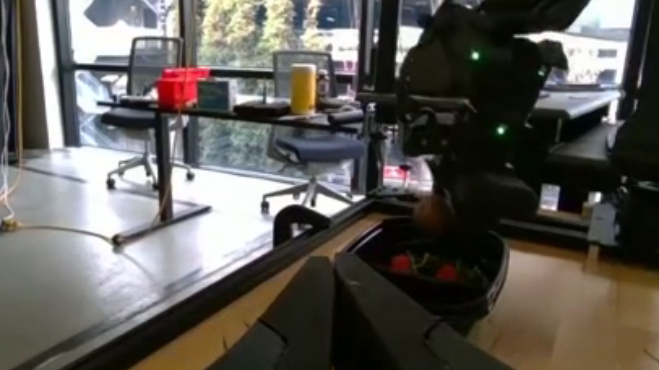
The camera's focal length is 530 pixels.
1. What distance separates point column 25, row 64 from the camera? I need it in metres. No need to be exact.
4.15m
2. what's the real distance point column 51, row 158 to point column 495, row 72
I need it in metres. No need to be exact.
4.64m
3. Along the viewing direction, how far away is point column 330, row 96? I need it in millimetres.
2729mm
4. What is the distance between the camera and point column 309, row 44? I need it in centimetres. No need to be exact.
349cm
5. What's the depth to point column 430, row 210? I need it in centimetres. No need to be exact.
59cm
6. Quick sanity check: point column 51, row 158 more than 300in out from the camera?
no
